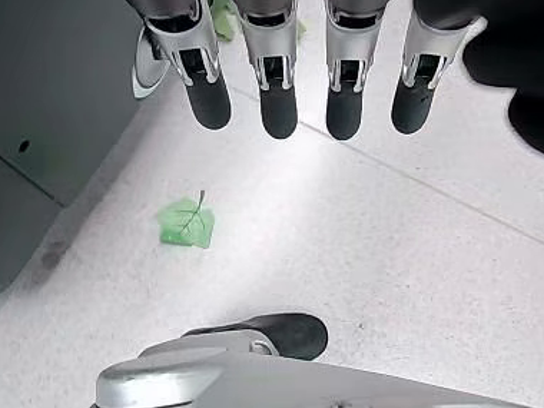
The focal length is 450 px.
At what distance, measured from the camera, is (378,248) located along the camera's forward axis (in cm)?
61.5

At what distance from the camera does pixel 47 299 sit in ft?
1.980

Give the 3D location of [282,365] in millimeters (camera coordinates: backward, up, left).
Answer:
(-204, -76, -5)

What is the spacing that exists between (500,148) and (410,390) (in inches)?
26.56

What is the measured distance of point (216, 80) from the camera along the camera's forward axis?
0.548 feet

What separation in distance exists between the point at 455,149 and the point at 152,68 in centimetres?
45.1

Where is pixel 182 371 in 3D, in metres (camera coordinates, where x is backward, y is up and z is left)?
(-0.217, -0.082, 0.044)

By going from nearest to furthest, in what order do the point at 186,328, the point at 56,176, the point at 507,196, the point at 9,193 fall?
the point at 9,193
the point at 56,176
the point at 186,328
the point at 507,196

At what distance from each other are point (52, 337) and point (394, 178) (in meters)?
0.509

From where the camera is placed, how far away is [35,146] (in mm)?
455

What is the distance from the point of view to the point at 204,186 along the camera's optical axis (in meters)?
0.672

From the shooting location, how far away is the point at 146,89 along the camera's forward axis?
63.9cm

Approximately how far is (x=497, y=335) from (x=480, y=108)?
1.240ft

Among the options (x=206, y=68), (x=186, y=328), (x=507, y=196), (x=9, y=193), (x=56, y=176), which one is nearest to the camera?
(x=206, y=68)

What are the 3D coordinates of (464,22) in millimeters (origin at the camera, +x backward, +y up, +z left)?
(-75, 29, -31)

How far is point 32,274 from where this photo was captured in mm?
619

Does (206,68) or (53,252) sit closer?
(206,68)

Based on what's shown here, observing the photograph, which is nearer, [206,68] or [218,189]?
[206,68]

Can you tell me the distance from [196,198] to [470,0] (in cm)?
61.6

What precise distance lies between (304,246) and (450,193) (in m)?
0.238

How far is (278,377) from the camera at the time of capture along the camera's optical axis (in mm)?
176

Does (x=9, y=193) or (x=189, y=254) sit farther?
(x=189, y=254)

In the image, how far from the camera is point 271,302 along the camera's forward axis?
1.940ft
